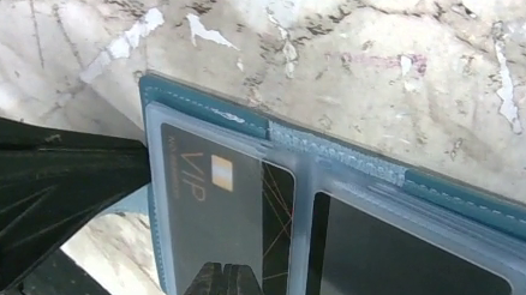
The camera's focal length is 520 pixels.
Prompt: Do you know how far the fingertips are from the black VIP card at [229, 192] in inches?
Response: 1.3 in.

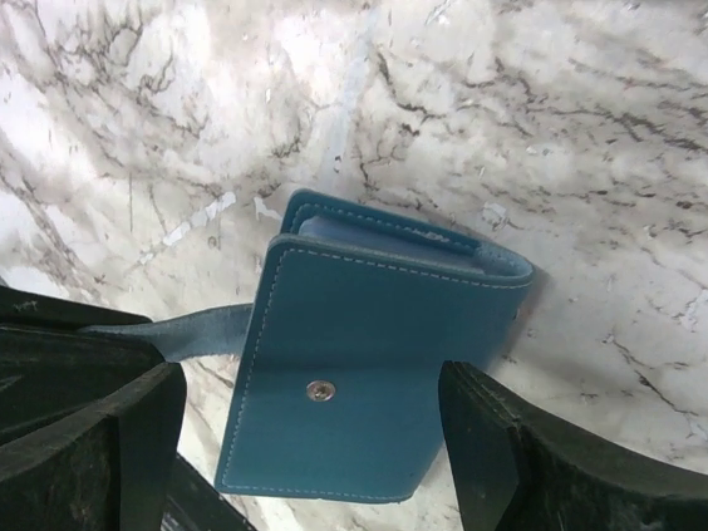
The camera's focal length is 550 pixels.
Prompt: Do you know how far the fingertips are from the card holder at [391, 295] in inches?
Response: 1.2 in.

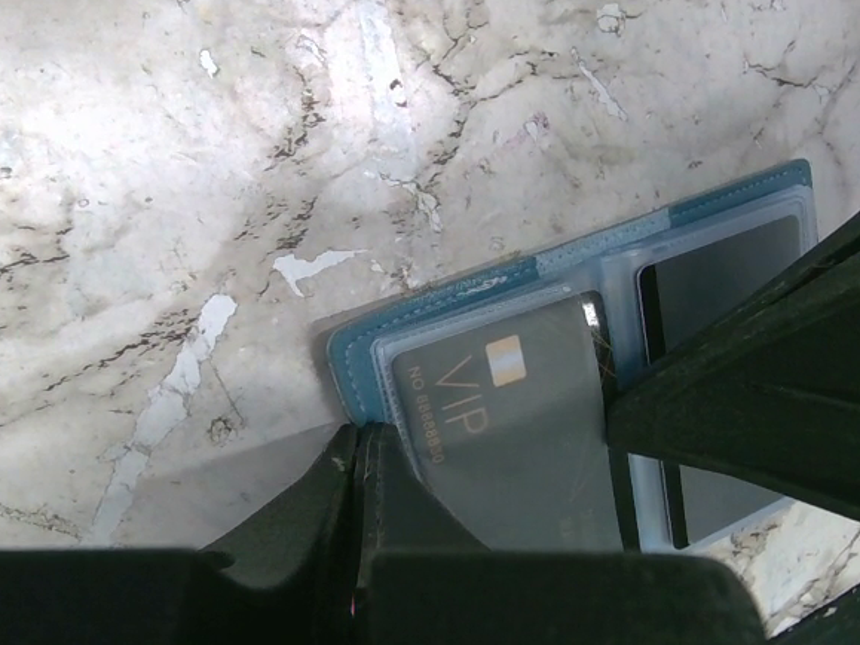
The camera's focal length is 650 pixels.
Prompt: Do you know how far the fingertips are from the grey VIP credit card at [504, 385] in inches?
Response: 1.4 in.

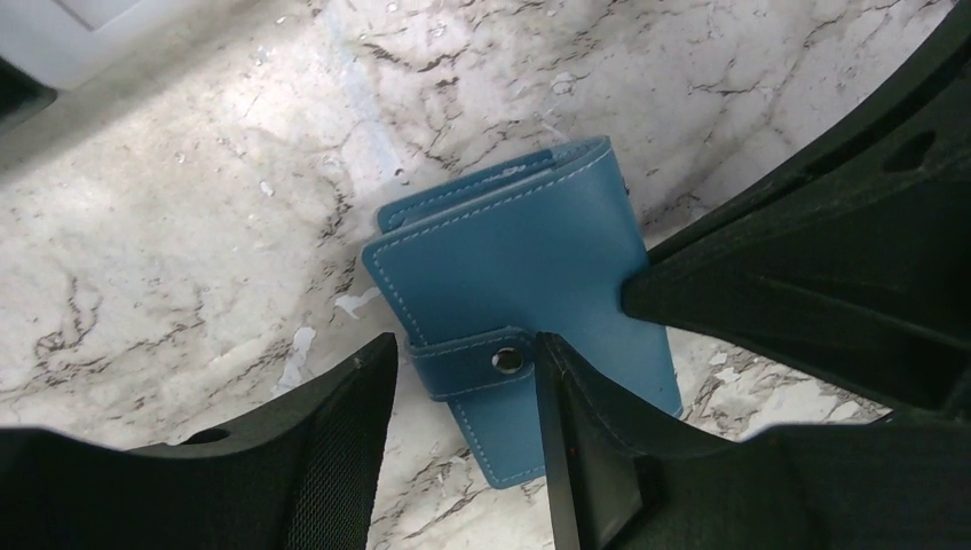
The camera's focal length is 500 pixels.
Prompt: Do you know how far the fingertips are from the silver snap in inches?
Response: 0.6 in.

